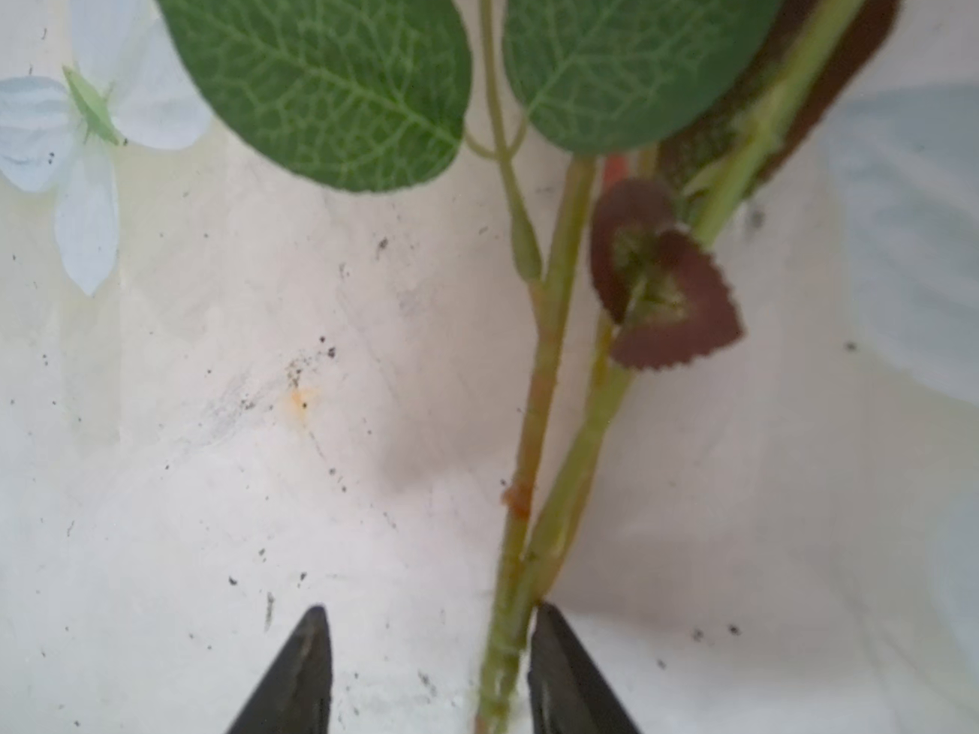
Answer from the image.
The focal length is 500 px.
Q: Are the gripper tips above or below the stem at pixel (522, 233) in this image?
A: below
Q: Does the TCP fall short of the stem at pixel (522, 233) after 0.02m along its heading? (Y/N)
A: Y
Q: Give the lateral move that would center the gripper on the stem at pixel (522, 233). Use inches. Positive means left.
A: -0.7
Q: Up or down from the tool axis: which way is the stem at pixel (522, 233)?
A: up
